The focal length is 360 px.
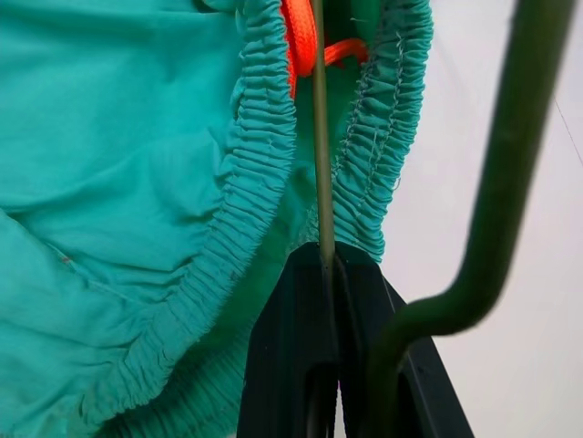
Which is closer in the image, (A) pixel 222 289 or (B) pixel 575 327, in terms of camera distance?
(A) pixel 222 289

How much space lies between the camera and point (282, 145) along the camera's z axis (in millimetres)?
97

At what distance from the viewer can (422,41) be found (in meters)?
0.11

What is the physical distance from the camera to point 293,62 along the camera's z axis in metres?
0.09

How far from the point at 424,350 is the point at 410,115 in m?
0.07

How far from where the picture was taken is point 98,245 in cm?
9.8

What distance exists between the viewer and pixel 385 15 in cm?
11.2

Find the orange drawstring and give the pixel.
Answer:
(301,41)

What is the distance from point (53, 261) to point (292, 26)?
86 mm

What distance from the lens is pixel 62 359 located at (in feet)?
0.28

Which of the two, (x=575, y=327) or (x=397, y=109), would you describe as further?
(x=575, y=327)

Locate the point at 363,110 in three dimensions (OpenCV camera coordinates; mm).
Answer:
(23, -33, 109)

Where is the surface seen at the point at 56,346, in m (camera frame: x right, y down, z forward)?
(-0.056, 0.031, 0.087)

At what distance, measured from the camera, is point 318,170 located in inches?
3.29

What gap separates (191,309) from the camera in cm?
8.6

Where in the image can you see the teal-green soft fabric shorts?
(137, 182)

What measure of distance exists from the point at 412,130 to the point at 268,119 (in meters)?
0.04

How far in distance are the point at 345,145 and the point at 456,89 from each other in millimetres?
165
